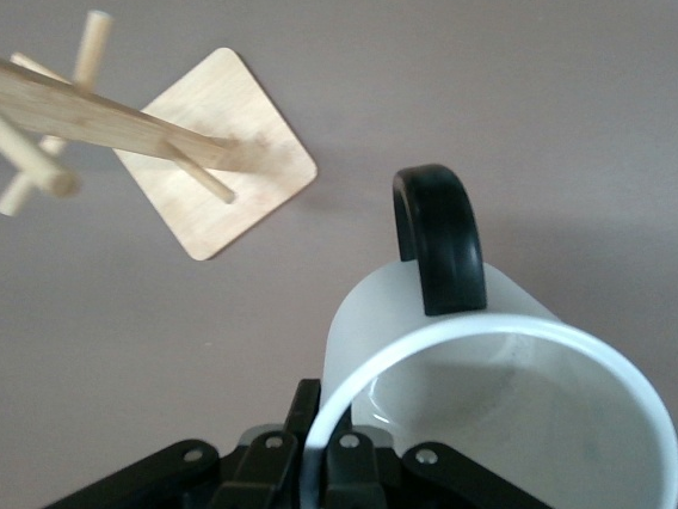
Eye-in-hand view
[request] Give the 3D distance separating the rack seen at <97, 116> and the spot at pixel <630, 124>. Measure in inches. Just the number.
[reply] 17.9
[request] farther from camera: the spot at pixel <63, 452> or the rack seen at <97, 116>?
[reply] spot at pixel <63, 452>
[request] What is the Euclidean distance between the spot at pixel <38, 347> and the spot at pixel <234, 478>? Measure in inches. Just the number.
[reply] 20.8
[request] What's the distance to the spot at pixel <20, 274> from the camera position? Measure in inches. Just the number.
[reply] 20.3
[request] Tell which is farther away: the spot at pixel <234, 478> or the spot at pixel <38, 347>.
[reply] spot at pixel <38, 347>
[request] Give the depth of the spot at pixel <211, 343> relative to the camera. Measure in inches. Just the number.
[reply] 19.7
